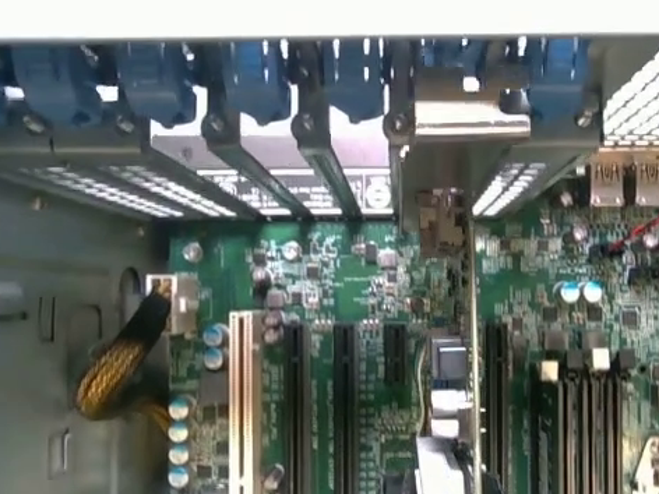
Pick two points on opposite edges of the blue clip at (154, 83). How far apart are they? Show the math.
True size ≈ 1.3 cm
Edge pixels: (124, 89), (191, 78)
Size in pixels = sqrt((191 - 124)^2 + (89 - 78)^2) = 68 px
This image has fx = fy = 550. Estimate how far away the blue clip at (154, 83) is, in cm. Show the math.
Depth = focal length * true size / size in pixels = 550 * 1.3 / 68 = 10.5 cm
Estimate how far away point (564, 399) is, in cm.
22.3
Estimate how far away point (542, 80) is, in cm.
10.9
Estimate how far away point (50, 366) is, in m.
0.166
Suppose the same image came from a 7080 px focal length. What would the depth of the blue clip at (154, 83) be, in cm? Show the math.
Depth = focal length * true size / size in pixels = 7080 * 1.3 / 68 = 135.4 cm
